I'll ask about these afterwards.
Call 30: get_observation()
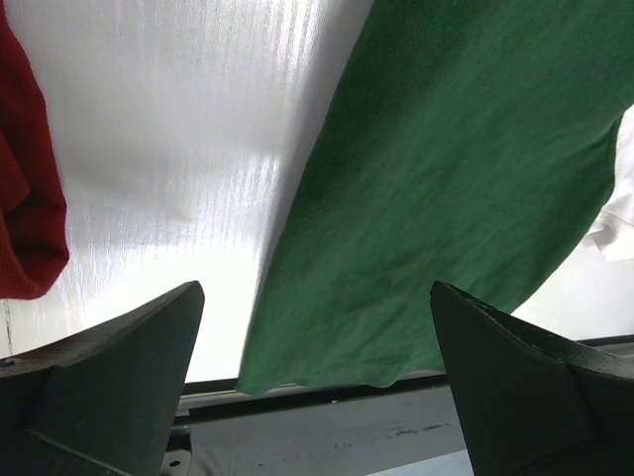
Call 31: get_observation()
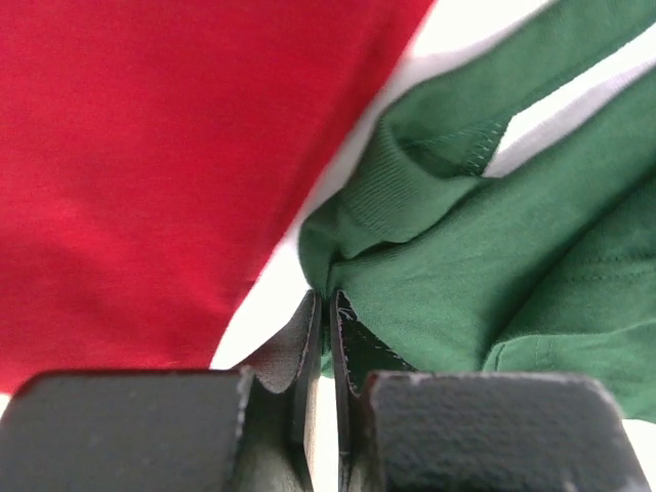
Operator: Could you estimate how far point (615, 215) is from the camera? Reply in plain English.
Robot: I'd say 0.134 m.
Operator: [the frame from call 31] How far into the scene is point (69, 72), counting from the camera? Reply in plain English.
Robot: Close to 0.087 m.
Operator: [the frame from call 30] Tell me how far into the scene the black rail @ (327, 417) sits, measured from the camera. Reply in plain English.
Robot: The black rail @ (327, 417) sits about 0.287 m away.
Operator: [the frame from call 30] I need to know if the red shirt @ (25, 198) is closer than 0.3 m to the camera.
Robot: yes
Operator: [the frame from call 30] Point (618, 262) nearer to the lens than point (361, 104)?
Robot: no
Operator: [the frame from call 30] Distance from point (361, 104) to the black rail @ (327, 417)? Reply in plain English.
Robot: About 0.232 m.
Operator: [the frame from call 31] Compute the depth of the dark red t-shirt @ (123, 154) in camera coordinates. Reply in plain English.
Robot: Roughly 0.099 m.
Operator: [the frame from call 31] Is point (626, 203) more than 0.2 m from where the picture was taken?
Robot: no
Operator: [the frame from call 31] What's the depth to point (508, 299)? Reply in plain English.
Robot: Roughly 0.152 m.
